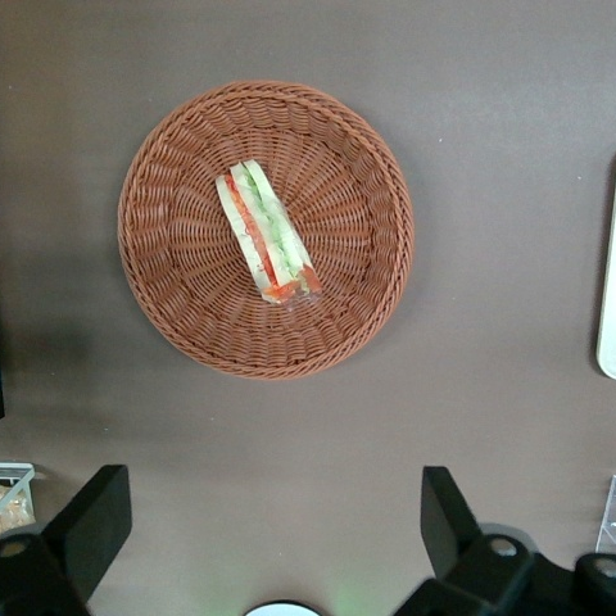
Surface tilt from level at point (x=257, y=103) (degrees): 56 deg
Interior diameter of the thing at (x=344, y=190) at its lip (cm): 27.5 centimeters
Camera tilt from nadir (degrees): 16 deg
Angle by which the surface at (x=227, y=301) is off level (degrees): 1 deg
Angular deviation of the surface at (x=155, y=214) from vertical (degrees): 35 deg
